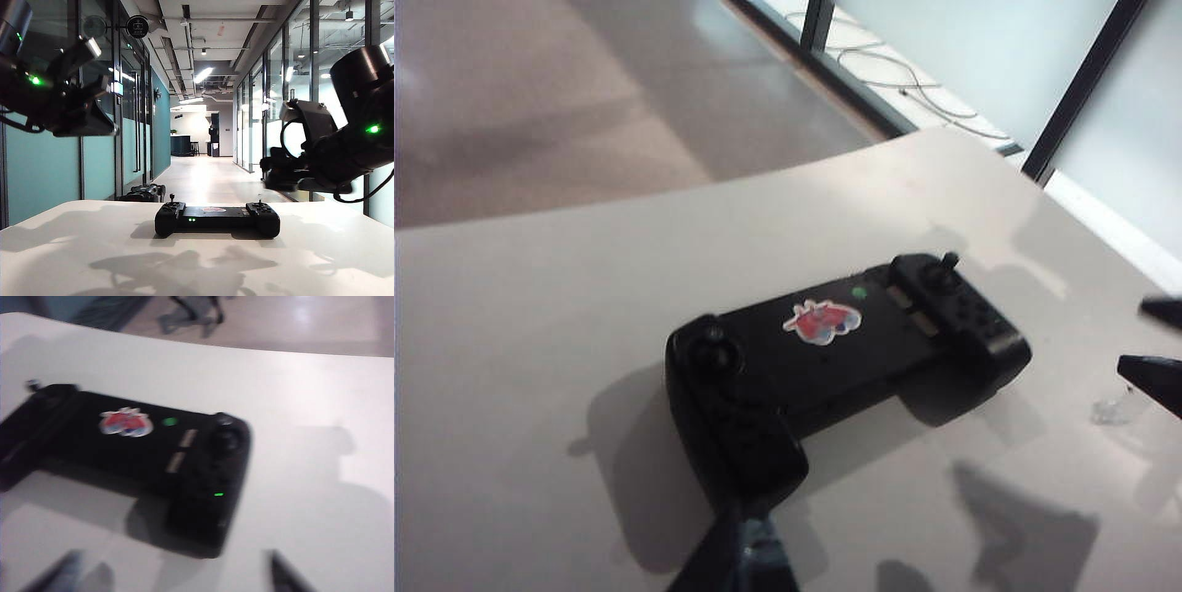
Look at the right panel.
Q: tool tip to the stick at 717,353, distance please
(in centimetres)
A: 20.5 centimetres, roughly.
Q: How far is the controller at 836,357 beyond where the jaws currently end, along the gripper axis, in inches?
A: It's 8.1 inches.
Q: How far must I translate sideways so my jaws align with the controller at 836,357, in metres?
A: 0.029 metres to the right to line up with the controller at 836,357.
